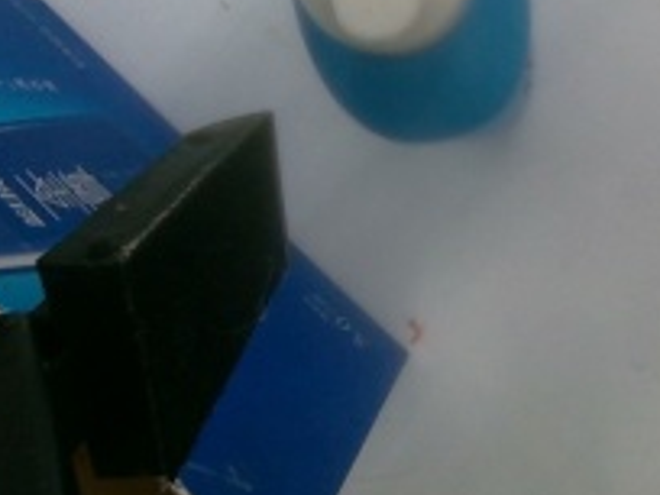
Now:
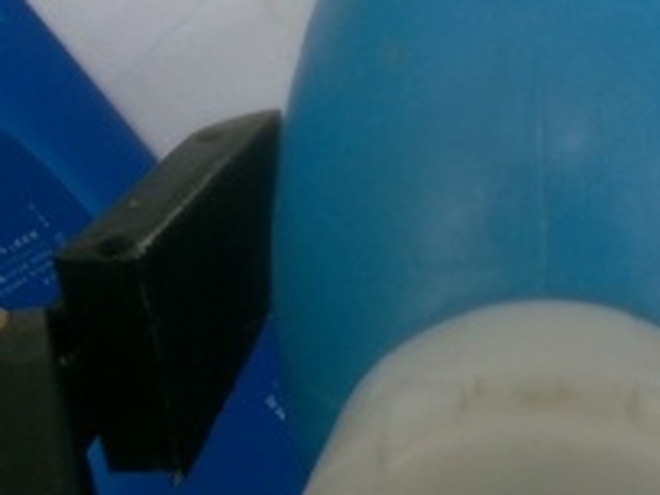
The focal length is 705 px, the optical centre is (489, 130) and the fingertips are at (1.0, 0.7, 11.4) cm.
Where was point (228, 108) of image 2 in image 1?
[233, 109]
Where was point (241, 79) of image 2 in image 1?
[260, 86]
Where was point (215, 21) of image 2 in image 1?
[238, 50]
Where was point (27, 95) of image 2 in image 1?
[117, 107]
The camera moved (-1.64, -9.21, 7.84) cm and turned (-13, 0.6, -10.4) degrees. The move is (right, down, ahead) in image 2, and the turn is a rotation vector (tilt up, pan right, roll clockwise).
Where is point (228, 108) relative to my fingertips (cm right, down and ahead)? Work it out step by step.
Match in image 1: (233, 109)
Lens distortion: small
Corrected for the turn = (233, 109) rotated by (13, -0.6, 10.4) degrees = (237, -104)
Disparity in y = -104 − 108 = -212 px
Pixels from centre = -104 − 130 = -234 px
Depth = (focal length × move down − pixels from centre × move ahead) / disparity = (705 × (-9.21) − (-234) × 7.84) / (-212) = (-6493.05 − (-1834.56)) / (-212) = -4658.49 / (-212) = 22.0 cm
Right of the camera = (x − centre x) × depth / focal length = (228 − 489) × 22.0 / 705 = -8.1 cm
Down from the camera = (y − centre y) × depth / focal length = (108 − 130) × 22.0 / 705 = -0.7 cm
From the fingertips = (right, down, depth) − fingertips = (-8.1, -0.7, 22.0) − (1.0, 0.7, 11.4) = (-9.1, -1.4, 10.6) cm
Is that point where the fingertips would close? no
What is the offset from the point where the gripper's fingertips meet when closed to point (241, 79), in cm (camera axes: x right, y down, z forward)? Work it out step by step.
Match in image 1: (260, 86)
Lens distortion: small
Corrected for the turn = (260, 86) rotated by (13, -0.6, 10.4) degrees = (268, -124)
Disparity in y = -124 − 79 = -203 px
Pixels from centre = -124 − 130 = -254 px
Depth = (focal length × move down − pixels from centre × move ahead) / disparity = (705 × (-9.21) − (-254) × 7.84) / (-203) = (-6493.05 − (-1991.36)) / (-203) = -4501.69 / (-203) = 22.2 cm
Right of the camera = (x − centre x) × depth / focal length = (241 − 489) × 22.2 / 705 = -7.8 cm
Down from the camera = (y − centre y) × depth / focal length = (79 − 130) × 22.2 / 705 = -1.6 cm
From the fingertips = (right, down, depth) − fingertips = (-7.8, -1.6, 22.2) − (1.0, 0.7, 11.4) = (-8.8, -2.3, 10.8) cm
Is that point where the fingertips would close? no
